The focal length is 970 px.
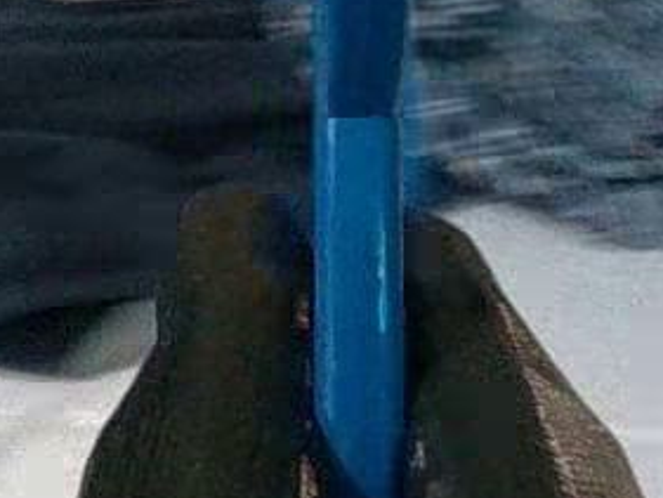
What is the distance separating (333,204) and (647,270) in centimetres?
24.4

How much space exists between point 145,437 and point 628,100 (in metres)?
0.254

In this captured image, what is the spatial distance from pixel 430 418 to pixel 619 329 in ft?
0.704

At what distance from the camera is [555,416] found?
6.7 centimetres

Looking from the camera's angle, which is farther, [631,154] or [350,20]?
[631,154]

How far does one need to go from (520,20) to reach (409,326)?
24.1 centimetres

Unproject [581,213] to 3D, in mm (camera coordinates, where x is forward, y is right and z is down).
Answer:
(308, 78, -11)

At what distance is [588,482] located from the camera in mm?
63

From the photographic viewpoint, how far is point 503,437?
0.210ft

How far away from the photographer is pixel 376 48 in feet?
0.226

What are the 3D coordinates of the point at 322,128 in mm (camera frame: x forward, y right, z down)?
(72, -1, -9)

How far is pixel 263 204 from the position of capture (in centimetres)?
8.4

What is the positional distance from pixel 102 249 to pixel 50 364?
0.109 feet

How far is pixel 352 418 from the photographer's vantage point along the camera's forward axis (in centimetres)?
6.6

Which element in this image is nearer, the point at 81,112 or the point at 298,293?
the point at 298,293

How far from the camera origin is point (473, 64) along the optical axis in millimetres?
303

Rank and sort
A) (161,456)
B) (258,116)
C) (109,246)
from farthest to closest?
(258,116)
(109,246)
(161,456)

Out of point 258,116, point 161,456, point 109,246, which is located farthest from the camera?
point 258,116

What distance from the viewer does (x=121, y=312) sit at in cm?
26.6

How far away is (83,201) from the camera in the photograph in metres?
0.256

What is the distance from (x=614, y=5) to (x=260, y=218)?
247 mm

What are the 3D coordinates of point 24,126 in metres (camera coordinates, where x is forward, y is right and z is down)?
(0.272, -0.089, -0.036)

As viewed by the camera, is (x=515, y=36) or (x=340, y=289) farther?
(x=515, y=36)
